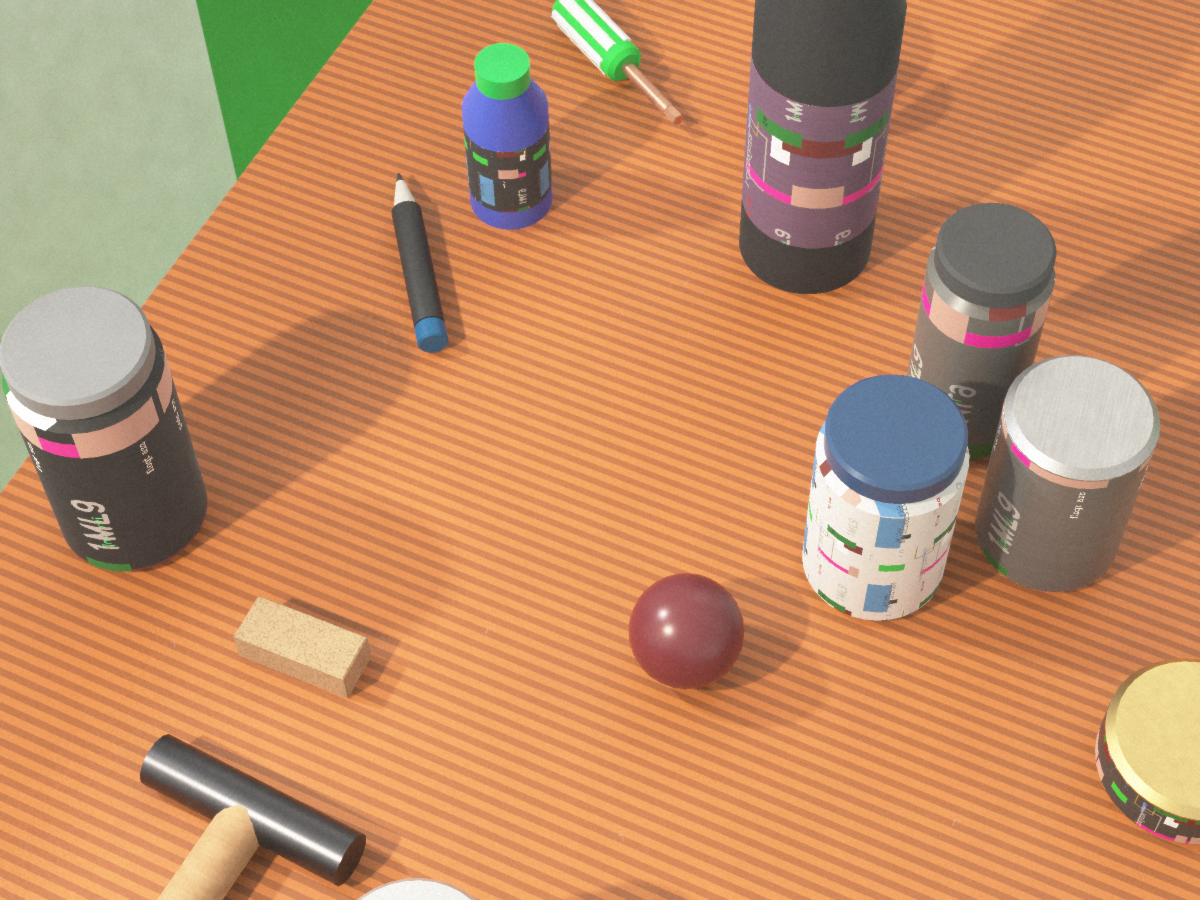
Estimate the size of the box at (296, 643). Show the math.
Physical size ≈ 6.5 cm
Edge pixels: (242, 622), (363, 670)
Size in the image = √((363 - 242)² + (670 - 622)²) = 130 px
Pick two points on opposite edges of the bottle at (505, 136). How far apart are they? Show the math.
Physical size ≈ 4.7 cm
Edge pixels: (464, 138), (549, 134)
Size in the image = √((549 - 464)² + (138 - 134)²) = 85 px
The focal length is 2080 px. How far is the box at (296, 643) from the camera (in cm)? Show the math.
Depth = focal length · physical size / size in the image = 2080 · 6.5 / 130 = 104.0 cm
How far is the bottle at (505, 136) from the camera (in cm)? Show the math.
Depth = focal length · physical size / size in the image = 2080 · 4.7 / 85 = 115.0 cm
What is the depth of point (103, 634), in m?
1.055
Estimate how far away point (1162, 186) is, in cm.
121.9
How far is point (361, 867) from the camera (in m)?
0.982
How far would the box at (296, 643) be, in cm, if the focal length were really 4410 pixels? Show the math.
Depth = focal length · physical size / size in the image = 4410 · 6.5 / 130 = 220.5 cm
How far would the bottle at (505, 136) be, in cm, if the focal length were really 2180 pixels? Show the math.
Depth = focal length · physical size / size in the image = 2180 · 4.7 / 85 = 120.5 cm
